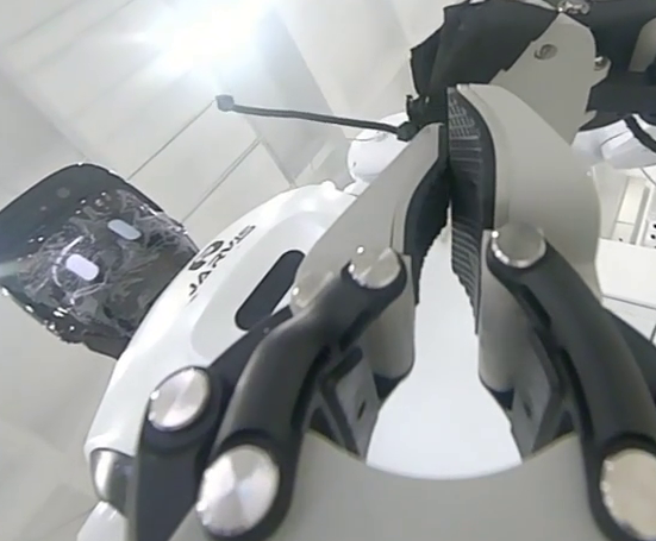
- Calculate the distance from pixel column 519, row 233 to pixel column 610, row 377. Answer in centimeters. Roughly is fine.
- 3 centimeters
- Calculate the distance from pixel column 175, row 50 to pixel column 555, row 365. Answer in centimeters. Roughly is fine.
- 456 centimeters
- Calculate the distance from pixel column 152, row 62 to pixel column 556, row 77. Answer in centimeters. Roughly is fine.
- 442 centimeters
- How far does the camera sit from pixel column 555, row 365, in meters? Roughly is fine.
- 0.08 meters
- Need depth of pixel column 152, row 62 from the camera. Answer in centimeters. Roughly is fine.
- 406 centimeters
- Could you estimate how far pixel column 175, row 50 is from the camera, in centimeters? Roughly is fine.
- 413 centimeters
